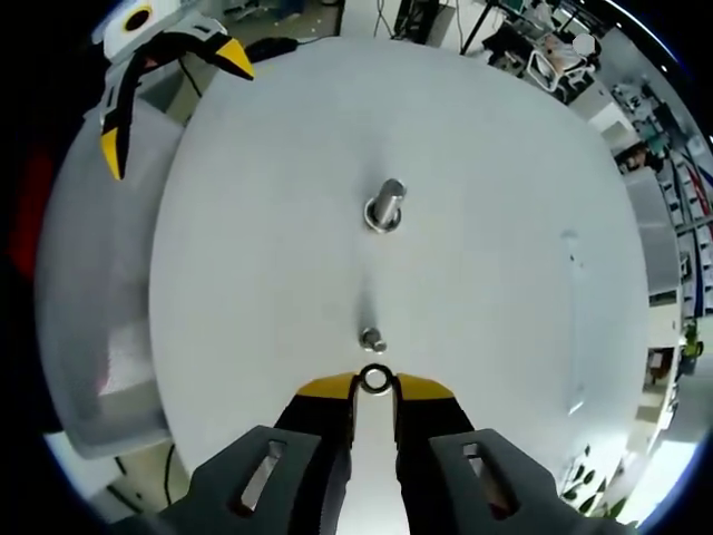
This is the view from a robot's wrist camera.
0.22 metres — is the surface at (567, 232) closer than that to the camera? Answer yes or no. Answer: no
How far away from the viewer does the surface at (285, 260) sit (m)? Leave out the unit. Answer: 0.216
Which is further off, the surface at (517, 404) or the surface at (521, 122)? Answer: surface at (521, 122)
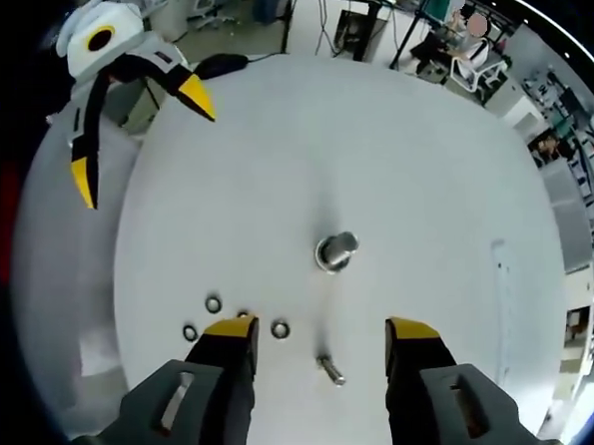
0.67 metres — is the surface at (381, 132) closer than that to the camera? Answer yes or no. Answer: yes
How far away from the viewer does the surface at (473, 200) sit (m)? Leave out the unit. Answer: 0.277
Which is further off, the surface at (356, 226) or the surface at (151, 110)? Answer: surface at (151, 110)
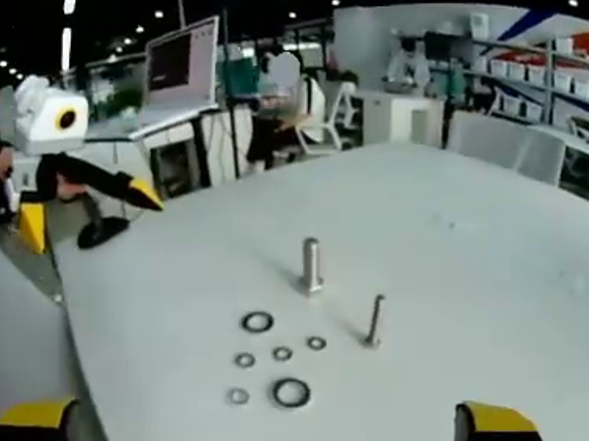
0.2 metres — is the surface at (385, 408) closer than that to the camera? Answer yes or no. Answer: no
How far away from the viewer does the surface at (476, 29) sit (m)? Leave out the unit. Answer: 3.586
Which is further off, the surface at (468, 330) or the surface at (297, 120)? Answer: surface at (297, 120)
